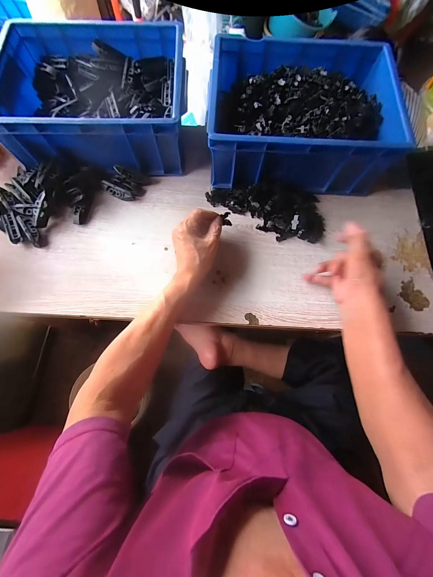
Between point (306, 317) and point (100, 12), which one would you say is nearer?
point (306, 317)

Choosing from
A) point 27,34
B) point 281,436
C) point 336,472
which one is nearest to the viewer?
point 336,472

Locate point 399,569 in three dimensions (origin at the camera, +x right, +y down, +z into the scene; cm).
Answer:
(14.2, 21.9, 18.7)

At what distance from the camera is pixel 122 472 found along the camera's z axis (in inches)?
10.02

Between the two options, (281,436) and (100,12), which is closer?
(281,436)

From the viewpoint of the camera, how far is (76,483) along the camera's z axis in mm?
227

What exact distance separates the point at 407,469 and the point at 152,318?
0.367 meters

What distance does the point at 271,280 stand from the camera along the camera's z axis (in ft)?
1.465

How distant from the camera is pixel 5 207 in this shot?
0.465m

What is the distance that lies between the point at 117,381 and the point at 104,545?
0.511ft

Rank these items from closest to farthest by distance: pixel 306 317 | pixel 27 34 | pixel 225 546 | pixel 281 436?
pixel 225 546 → pixel 281 436 → pixel 306 317 → pixel 27 34

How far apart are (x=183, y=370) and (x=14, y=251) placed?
43.2cm

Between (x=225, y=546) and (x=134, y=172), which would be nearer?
(x=225, y=546)

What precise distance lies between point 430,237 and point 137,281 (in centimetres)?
92.5

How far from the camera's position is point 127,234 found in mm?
474

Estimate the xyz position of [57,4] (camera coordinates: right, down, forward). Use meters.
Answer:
(-0.774, -1.383, 1.168)

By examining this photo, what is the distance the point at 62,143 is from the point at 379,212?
0.627 meters

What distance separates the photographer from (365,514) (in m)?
0.238

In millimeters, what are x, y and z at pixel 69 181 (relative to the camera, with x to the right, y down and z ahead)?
(-284, -207, 463)

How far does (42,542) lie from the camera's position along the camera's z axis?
18.9cm

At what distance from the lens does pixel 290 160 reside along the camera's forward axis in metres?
0.457

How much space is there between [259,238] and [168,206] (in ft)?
0.646

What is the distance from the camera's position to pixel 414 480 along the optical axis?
0.271 meters
